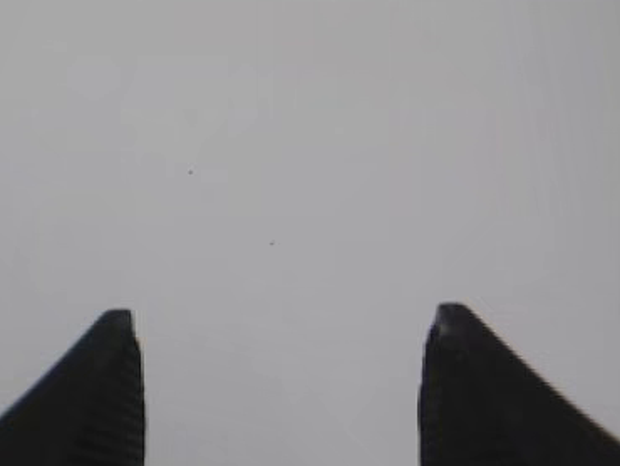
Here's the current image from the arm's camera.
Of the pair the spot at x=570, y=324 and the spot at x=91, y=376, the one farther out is the spot at x=570, y=324.
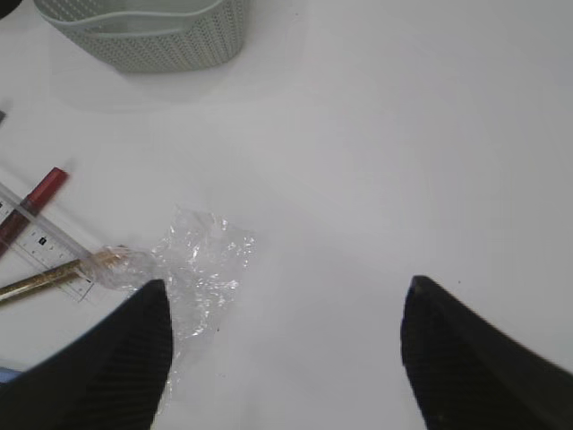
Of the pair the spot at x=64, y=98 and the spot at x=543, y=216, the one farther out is the spot at x=64, y=98.
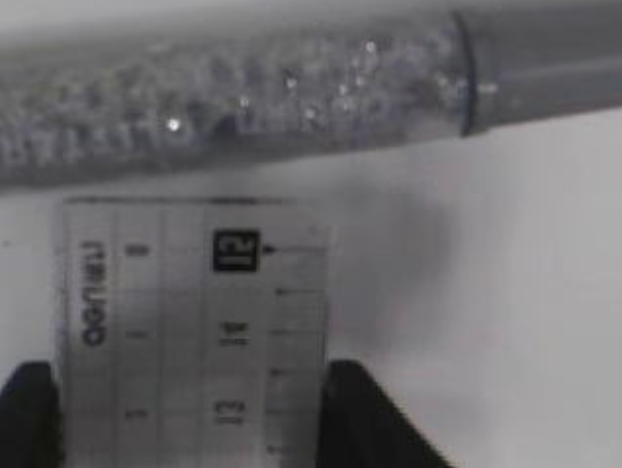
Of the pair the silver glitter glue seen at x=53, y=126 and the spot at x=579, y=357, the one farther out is the spot at x=579, y=357.
